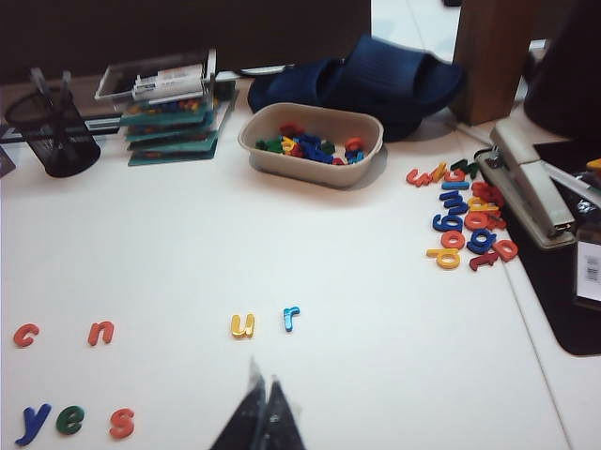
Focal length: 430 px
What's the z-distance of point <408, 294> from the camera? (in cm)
43.2
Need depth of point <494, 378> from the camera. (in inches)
14.4
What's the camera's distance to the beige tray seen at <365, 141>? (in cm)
57.2
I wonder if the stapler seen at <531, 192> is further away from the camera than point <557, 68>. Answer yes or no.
No
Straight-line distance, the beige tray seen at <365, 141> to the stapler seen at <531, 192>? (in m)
0.213
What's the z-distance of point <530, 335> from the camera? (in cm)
39.0
